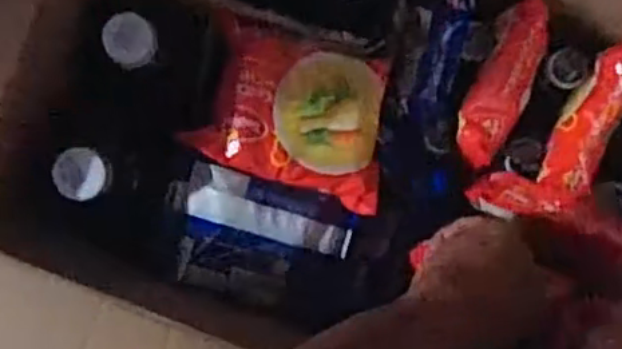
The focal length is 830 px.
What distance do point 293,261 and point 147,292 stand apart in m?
0.092

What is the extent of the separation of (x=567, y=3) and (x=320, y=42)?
0.177 metres

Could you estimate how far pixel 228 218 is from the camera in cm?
49.9

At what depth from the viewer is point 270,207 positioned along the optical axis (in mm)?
512

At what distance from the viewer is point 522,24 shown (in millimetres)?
570

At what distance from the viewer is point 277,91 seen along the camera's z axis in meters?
0.510

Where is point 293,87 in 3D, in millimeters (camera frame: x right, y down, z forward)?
(-11, -53, 511)

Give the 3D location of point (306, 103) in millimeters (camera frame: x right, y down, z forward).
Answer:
(-3, -43, 513)

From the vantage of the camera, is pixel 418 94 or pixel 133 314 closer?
pixel 133 314

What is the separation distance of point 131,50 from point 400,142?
0.195m

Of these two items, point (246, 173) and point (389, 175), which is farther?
point (389, 175)

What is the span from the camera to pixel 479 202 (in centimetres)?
58.3

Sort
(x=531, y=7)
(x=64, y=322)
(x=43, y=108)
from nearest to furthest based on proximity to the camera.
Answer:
(x=64, y=322), (x=43, y=108), (x=531, y=7)

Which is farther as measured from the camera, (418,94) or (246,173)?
(418,94)

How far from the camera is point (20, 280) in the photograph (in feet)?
1.352

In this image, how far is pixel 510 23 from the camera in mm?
573

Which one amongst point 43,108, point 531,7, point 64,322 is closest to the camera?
point 64,322

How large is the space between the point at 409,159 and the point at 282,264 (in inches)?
4.93

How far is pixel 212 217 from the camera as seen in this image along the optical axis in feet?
1.625

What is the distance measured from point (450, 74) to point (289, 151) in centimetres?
13.9

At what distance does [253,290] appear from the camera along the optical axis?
508mm

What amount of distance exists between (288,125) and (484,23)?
16.3 cm

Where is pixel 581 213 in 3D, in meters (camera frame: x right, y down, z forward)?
(0.179, 0.026, 0.564)
